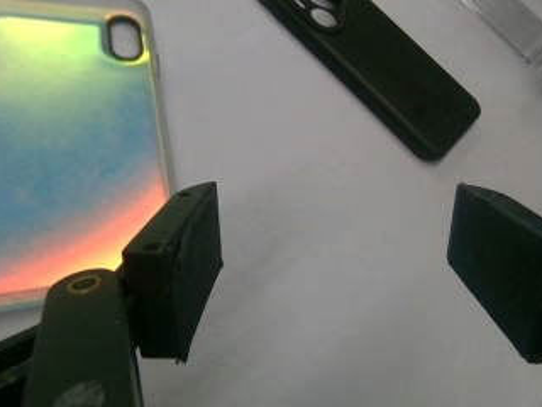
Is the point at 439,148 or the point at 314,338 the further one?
the point at 439,148

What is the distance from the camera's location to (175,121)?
0.179m

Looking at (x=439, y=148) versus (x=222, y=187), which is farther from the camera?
(x=439, y=148)

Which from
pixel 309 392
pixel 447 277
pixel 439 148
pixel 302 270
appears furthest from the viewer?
pixel 439 148

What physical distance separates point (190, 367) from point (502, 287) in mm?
106

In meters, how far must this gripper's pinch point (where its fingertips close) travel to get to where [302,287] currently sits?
0.060

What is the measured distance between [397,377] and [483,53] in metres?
0.276

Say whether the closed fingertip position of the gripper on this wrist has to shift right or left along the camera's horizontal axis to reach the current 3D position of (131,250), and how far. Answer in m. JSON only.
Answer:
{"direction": "left", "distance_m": 0.044}

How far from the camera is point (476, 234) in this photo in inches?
3.46

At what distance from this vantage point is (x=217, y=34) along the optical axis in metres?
0.213

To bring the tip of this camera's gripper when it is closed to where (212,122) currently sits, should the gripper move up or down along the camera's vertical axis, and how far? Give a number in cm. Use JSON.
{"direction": "up", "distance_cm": 4.2}

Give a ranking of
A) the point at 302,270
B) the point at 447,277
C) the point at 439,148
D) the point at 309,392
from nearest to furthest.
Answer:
the point at 309,392
the point at 302,270
the point at 447,277
the point at 439,148

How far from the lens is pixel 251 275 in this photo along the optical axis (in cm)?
15.6

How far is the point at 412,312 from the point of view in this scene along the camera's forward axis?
0.169m

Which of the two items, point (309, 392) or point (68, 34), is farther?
point (68, 34)

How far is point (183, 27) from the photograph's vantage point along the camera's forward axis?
8.18 inches

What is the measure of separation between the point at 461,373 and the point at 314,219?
98 mm

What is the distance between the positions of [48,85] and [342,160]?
0.143 m

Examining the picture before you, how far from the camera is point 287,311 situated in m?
0.153

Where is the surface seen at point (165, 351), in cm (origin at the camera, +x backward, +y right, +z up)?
(-7.4, -2.1, -2.9)

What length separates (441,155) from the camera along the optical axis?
8.39 inches

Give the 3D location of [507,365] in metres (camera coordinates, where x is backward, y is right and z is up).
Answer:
(-0.171, 0.116, -0.079)

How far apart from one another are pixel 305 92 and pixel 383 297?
4.78 inches

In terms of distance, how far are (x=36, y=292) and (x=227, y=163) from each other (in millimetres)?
90

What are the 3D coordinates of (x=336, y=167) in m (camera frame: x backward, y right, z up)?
(-0.195, 0.035, 0.019)

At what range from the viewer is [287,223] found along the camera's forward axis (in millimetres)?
172

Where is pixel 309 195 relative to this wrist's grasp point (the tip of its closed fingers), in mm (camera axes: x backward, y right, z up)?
(-71, 1, 6)
